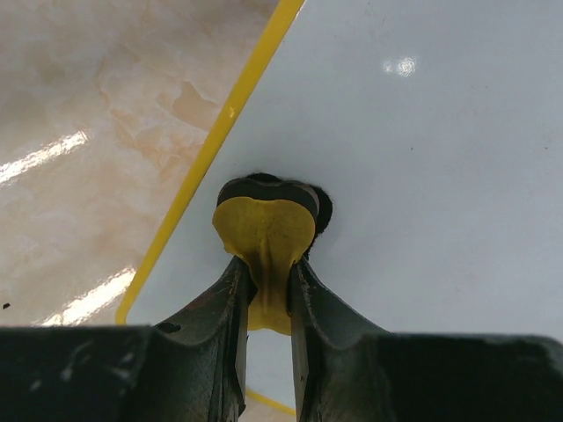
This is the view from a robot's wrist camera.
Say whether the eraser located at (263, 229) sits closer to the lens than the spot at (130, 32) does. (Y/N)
Y.

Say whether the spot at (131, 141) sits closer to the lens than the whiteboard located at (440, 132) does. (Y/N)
N.

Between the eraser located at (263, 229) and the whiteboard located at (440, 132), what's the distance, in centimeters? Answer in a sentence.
The segment joining the eraser located at (263, 229) and the whiteboard located at (440, 132) has a length of 7.0 centimeters.

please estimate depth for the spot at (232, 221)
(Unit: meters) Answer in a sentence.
The spot at (232, 221) sits 0.118 meters from the camera.

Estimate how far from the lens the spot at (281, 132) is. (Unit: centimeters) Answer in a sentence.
The spot at (281, 132) has a depth from the camera of 12.0 centimeters.

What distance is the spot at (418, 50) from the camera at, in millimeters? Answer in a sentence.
In this image, the depth of the spot at (418, 50) is roughly 108 millimeters.

